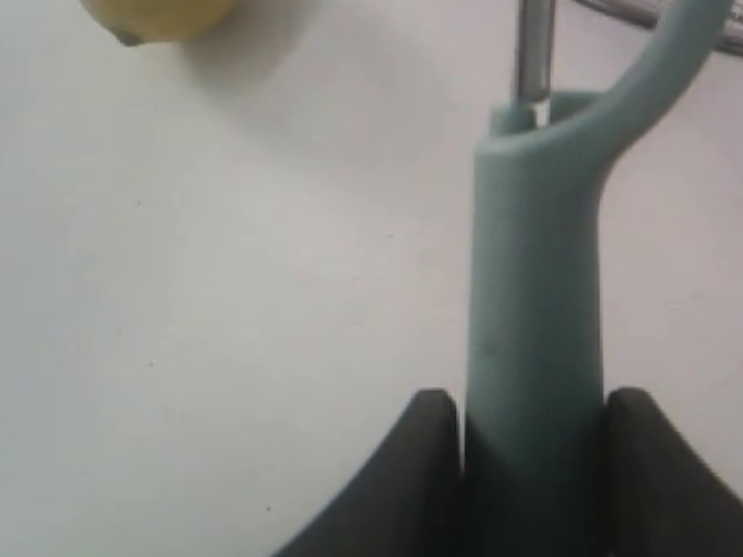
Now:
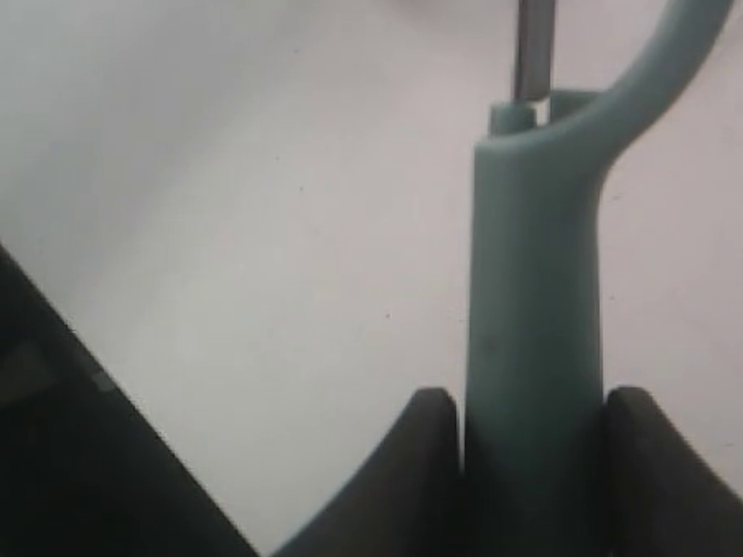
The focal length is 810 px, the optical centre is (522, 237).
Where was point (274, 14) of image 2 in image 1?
[111, 159]
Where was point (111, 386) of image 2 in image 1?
out of view
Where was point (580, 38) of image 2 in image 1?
[466, 157]
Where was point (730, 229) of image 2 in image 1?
[656, 348]
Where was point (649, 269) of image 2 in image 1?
hidden
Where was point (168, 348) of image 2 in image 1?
out of view
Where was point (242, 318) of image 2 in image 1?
[81, 529]
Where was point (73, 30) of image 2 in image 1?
out of view
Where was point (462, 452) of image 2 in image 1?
on the gripper
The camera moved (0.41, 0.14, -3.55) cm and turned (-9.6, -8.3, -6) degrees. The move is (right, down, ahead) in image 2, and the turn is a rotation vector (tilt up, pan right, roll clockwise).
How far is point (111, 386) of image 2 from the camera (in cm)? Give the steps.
Match in image 1: out of view, so can't triangulate
Estimated depth ~ 33.6 cm
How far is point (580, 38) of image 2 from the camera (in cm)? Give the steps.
Match in image 1: (466, 157)
Lens distortion: small
Corrected for the turn = (466, 157) rotated by (9.6, 8.3, 6) degrees = (600, 17)
Shift in y = 17 - 38 = -21 px
Pixels from centre = 17 - 237 = -220 px
Depth = (focal length * move down - pixels from centre * move ahead) / shift = (810 * 0.14 - (-220) * (-3.55)) / (-21) = (113.4 - 781) / (-21) = -667.6 / (-21) = 31.8 cm
